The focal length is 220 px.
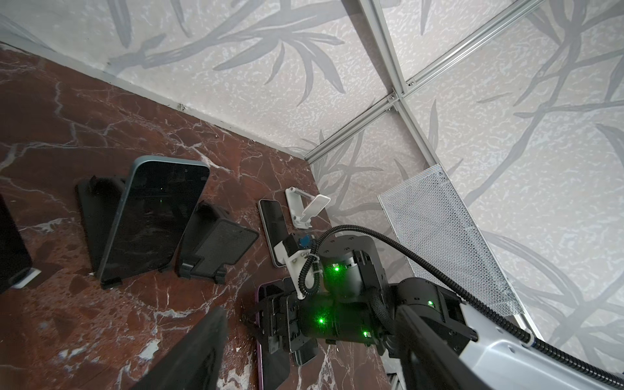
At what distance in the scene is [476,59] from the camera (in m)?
0.620

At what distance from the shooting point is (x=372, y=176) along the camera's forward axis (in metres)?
0.757

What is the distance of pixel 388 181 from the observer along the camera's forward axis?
0.726 metres

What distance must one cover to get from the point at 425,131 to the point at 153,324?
760 mm

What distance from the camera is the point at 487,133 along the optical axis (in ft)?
1.954

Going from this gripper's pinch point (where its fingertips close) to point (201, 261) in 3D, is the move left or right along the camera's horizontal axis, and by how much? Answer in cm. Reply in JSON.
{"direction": "left", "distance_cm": 15.1}

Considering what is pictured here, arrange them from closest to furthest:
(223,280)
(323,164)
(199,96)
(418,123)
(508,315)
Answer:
(223,280) → (199,96) → (508,315) → (418,123) → (323,164)

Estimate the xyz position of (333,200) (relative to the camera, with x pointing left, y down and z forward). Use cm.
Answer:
(-8.7, 2.2, 82.8)

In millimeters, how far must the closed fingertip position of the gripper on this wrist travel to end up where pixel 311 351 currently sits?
415

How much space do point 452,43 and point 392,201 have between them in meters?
0.450

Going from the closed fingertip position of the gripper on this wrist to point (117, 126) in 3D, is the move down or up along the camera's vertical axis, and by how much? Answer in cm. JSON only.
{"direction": "up", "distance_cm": 14.6}

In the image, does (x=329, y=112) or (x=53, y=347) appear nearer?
(x=53, y=347)

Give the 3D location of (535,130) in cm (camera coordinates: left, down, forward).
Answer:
(-56.1, -15.0, 54.6)

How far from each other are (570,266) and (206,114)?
2.956 feet

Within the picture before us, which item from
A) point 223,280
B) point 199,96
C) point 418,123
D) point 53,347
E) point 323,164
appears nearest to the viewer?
point 53,347

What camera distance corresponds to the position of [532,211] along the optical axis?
1.762ft

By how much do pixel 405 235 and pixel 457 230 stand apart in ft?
0.430

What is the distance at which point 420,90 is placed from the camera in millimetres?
692

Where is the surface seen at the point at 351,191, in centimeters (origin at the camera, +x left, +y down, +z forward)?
(-14.7, -0.8, 79.3)

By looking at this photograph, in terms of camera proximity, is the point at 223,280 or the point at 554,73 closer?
the point at 223,280

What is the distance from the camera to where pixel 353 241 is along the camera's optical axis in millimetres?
274

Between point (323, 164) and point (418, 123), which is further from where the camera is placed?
point (323, 164)

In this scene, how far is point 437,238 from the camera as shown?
61.7 centimetres

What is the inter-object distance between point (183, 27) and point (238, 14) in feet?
0.303

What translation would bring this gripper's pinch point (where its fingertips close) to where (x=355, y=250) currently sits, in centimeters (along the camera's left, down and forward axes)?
(-5.2, 1.0, 15.9)

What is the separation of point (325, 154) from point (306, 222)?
333 mm

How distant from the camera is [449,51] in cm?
63.2
